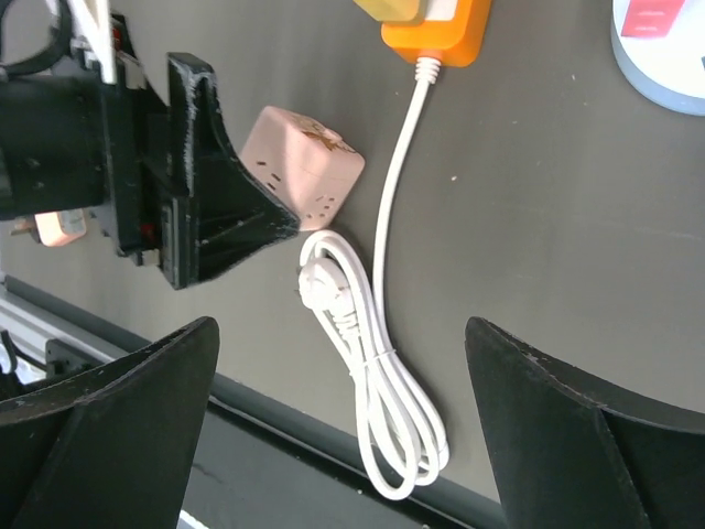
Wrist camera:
- Estimate the distance between the camera and the spot at pixel (435, 27).
- 22.6 cm.
- Which of the two, the spot at pixel (564, 147) or the spot at pixel (77, 334), is further from the camera?
- The spot at pixel (77, 334).
- The spot at pixel (205, 183) closer than 30 cm to the lens?
- Yes.
